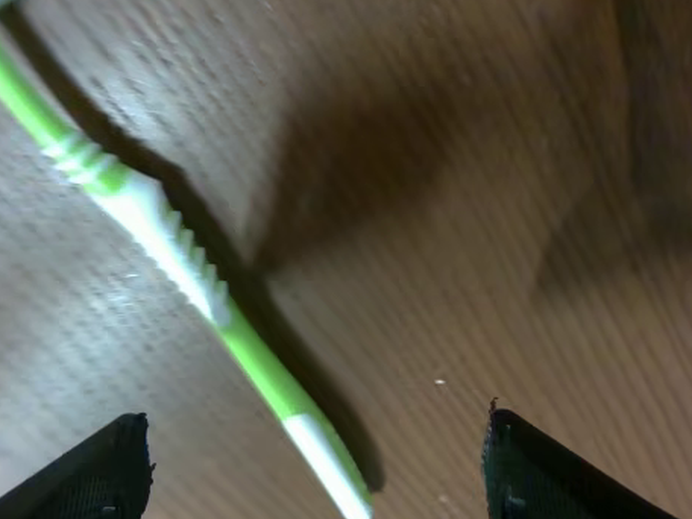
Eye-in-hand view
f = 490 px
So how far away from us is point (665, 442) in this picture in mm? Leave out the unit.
147
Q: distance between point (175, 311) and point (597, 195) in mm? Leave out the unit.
102
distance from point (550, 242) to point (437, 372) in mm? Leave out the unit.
44
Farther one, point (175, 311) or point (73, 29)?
point (175, 311)
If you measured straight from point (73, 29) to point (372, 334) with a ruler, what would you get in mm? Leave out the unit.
94
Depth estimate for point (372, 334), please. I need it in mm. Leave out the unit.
127
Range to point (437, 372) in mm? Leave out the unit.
133
